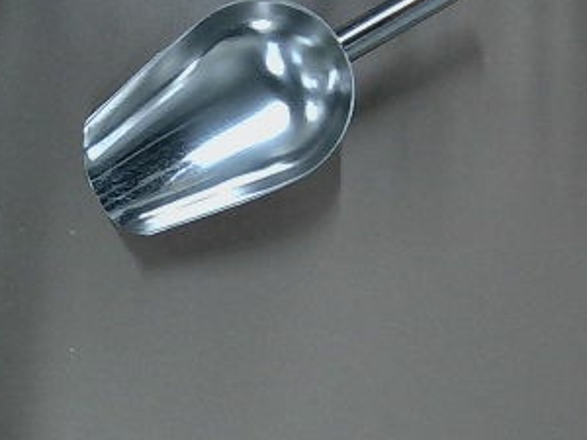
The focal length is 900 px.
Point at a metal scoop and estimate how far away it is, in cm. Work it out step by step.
Pixel: (241, 106)
Edge pixels: (260, 1), (339, 140)
Size in the image = √((339 - 260)² + (140 - 1)²) = 160 px
Actual size ≈ 8.3 cm
Distance from the camera = focal length × actual size / size in the image = 900 × 8.3 / 160 = 46.7 cm
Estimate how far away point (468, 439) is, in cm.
47.7
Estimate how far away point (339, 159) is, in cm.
49.4
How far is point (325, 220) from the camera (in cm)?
49.0
